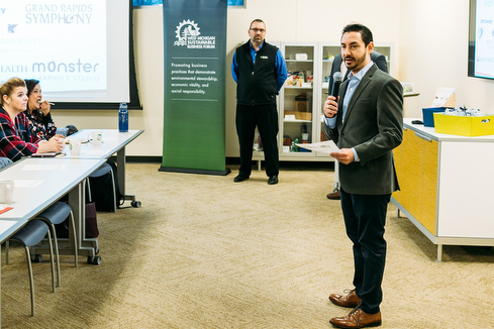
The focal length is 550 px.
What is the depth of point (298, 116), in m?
7.422
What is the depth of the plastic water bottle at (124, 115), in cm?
551.6
